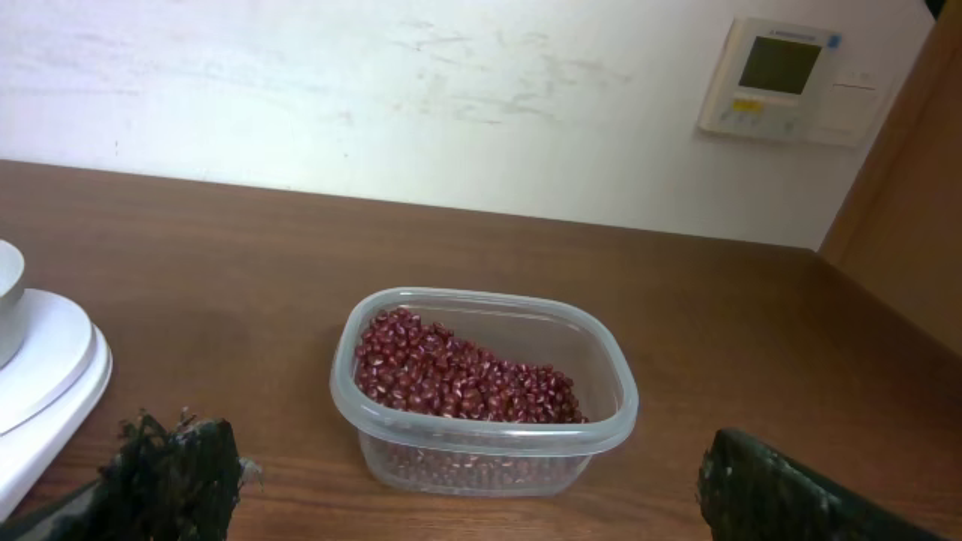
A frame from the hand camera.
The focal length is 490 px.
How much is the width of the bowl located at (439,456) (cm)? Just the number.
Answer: 15.6
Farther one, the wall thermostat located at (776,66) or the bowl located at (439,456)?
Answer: wall thermostat
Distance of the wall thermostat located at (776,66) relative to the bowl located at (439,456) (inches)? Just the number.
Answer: 23.6
